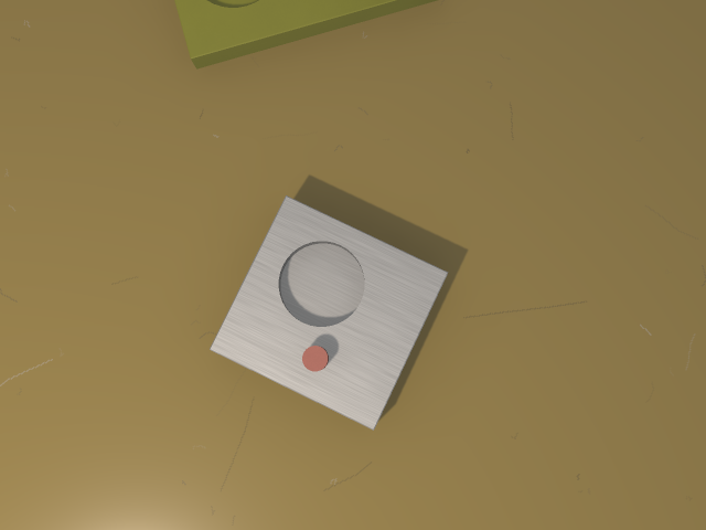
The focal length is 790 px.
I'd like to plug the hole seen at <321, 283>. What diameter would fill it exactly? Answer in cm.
Around 4.1 centimetres.

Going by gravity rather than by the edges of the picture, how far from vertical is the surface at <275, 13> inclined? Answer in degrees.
Around 90 degrees.

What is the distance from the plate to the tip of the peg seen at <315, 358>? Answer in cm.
Around 0.9 centimetres.

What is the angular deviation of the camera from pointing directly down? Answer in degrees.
Around 7 degrees.

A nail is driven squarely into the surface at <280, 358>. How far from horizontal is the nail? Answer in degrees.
Around 90 degrees.

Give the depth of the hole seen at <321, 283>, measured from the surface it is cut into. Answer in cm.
Around 0.8 centimetres.

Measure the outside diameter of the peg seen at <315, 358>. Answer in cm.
Around 1.2 centimetres.

